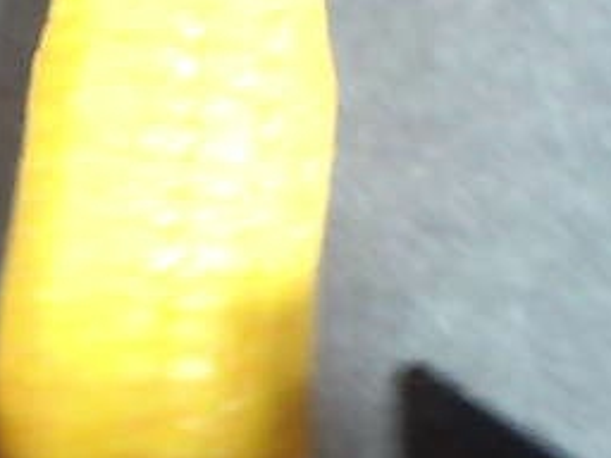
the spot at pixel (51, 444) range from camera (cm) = 11.3
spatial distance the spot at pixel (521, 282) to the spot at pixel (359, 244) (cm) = 2.4
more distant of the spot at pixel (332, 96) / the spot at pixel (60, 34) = spot at pixel (332, 96)
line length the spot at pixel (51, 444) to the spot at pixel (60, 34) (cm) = 4.7
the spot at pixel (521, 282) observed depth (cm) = 16.3
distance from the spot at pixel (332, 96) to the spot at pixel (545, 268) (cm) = 4.3
